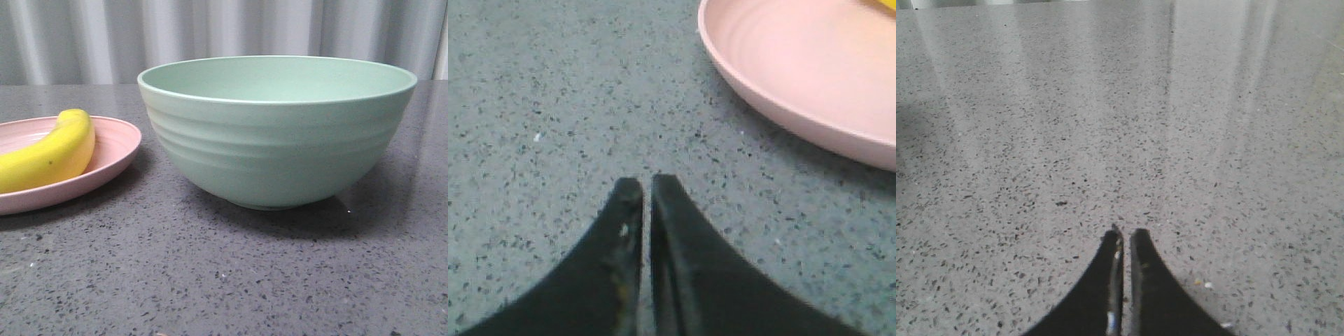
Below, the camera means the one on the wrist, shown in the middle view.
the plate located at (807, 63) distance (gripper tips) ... 168 mm.
